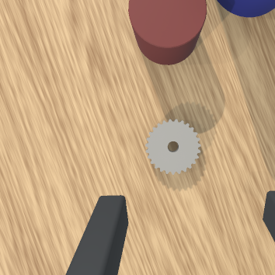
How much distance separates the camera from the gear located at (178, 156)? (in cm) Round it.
The depth is 16 cm.
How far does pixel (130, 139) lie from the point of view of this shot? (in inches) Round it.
It's about 7 in away.
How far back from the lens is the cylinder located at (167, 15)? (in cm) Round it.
Its depth is about 14 cm.
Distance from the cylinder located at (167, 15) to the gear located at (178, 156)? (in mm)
Best guess: 96 mm.
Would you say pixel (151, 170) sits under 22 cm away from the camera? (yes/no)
yes
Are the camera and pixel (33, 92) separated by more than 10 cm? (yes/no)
yes
